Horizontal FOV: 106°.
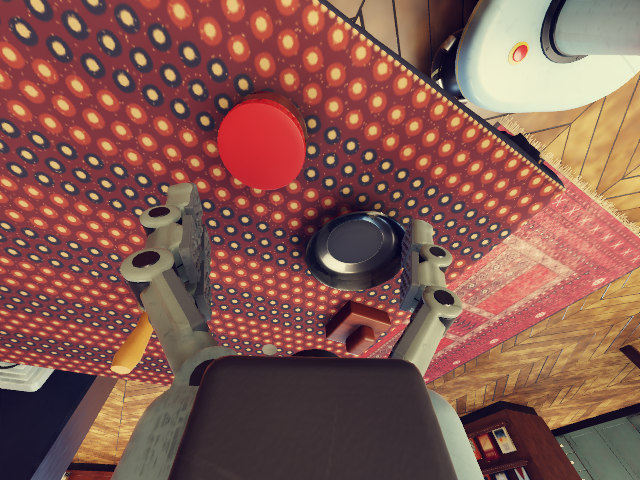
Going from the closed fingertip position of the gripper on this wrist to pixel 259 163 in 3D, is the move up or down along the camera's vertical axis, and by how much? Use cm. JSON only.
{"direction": "up", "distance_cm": 6.0}

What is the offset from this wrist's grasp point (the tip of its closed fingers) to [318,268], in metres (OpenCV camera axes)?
(0.005, 0.050, 0.205)

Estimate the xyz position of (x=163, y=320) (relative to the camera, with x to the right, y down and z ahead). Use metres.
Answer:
(-0.044, 0.023, 0.068)

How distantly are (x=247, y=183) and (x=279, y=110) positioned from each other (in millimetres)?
72

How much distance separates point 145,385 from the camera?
2237mm

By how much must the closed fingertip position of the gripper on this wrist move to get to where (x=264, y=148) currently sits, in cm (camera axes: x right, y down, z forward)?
(-4.1, -7.1, 6.8)

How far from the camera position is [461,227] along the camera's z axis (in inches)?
13.64

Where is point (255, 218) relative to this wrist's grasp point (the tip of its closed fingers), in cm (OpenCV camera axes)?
(-7.8, -1.9, 17.7)

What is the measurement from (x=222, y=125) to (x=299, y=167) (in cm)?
7.1

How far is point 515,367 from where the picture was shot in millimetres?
2340

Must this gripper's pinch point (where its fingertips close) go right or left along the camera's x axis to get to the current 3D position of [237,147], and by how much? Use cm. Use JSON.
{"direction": "left", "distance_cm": 6.5}

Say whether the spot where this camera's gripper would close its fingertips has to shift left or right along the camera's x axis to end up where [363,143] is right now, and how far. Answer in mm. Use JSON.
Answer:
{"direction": "right", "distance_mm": 55}

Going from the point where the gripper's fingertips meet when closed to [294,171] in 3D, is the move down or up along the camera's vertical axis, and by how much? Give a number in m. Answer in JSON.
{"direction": "up", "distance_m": 0.055}

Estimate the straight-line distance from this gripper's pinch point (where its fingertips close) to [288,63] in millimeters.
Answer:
172

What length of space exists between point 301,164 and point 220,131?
0.072 m

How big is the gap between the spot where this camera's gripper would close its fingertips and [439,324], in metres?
0.085

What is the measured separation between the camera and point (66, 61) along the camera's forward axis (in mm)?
215

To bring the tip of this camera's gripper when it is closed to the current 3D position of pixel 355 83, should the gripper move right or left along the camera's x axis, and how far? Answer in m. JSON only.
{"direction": "right", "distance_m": 0.041}

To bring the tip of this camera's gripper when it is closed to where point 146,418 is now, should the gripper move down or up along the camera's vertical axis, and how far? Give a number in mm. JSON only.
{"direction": "down", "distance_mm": 42}

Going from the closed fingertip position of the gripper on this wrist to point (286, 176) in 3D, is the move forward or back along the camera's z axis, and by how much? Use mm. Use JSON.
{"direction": "forward", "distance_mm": 84}
